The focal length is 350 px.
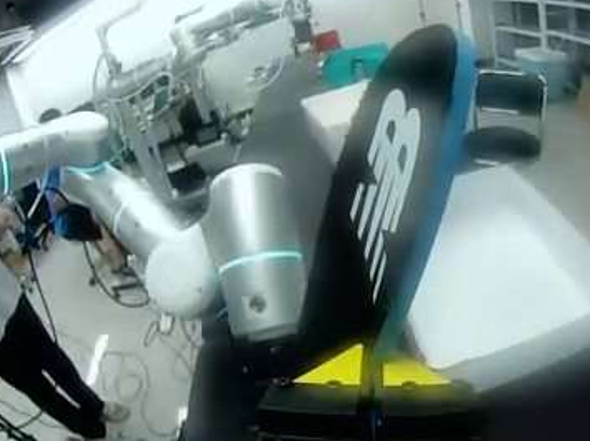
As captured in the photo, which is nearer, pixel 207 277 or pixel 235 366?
pixel 207 277

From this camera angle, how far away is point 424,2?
3.52 meters

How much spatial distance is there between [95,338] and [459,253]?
89.22 inches

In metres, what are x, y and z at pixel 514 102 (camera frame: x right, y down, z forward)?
(0.898, -0.511, 1.210)

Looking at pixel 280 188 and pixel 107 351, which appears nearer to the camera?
pixel 280 188

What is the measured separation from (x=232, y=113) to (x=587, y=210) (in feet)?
11.48

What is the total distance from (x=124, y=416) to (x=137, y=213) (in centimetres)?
142.4

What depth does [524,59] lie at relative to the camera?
262.9cm

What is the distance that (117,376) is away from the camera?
164.8 centimetres

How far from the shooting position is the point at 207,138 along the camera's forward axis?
3.25m

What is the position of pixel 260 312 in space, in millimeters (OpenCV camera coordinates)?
(-37, 91, 346)

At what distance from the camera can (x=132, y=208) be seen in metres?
0.54

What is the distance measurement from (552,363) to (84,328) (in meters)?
2.61

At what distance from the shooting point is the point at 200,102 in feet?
11.62

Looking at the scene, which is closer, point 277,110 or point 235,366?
point 235,366

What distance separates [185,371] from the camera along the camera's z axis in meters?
1.55

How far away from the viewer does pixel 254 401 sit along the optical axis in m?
0.48

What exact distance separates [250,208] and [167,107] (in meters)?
3.42

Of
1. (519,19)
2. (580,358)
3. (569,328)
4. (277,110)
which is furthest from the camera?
(519,19)

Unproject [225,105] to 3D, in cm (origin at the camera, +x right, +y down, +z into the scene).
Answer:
(-88.6, -136.8, 408.4)

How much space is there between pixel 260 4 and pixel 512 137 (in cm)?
120.8

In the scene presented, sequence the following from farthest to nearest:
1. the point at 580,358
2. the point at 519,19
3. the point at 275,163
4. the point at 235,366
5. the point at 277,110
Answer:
the point at 519,19
the point at 277,110
the point at 275,163
the point at 235,366
the point at 580,358

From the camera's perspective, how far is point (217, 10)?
4.025ft
